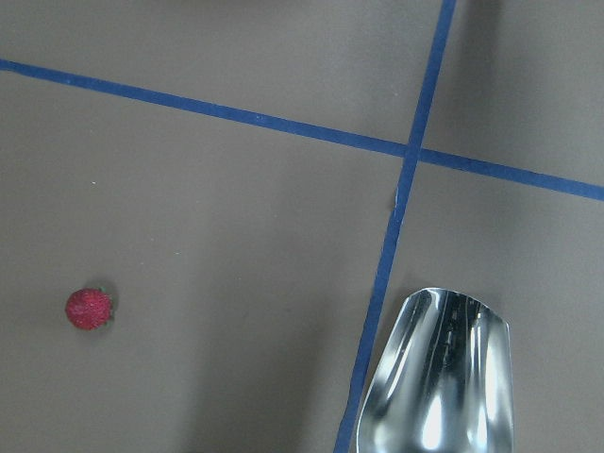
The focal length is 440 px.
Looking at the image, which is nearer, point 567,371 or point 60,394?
point 567,371

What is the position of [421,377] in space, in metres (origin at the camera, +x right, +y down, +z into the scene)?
(0.082, 0.105, 0.301)

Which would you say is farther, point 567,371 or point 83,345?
point 83,345

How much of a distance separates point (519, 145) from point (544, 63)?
0.07 m

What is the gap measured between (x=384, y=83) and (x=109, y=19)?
237 millimetres

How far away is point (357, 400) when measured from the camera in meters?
0.32

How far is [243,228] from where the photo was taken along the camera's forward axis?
0.34 meters

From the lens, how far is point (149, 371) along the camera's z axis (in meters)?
0.34

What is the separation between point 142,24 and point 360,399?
0.35 meters

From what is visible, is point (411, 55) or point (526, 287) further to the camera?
point (411, 55)

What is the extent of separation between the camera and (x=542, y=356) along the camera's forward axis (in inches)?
12.24

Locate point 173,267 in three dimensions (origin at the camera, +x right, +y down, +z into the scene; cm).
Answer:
(-10.2, 3.3, 34.2)

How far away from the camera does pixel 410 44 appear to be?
0.34m

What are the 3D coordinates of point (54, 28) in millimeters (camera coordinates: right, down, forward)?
(-212, -167, 371)

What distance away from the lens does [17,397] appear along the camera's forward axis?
13.55 inches

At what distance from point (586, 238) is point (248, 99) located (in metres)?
0.27

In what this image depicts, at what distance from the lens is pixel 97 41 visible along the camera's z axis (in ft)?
1.20

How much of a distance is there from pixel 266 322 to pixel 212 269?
5.8 cm

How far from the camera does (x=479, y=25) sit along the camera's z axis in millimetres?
336

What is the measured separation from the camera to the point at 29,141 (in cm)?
36.3

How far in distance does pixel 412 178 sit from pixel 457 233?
0.05 meters
